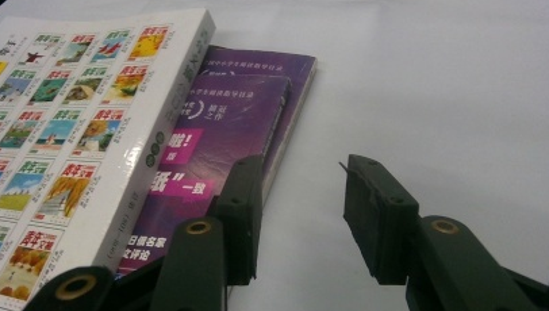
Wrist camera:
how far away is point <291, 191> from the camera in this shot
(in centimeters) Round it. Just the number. 15
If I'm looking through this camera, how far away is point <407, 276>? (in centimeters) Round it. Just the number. 7
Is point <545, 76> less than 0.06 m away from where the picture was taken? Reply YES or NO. NO.
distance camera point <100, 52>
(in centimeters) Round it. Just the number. 21
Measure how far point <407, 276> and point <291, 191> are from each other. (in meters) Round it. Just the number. 0.08
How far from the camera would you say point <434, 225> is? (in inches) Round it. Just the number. 3
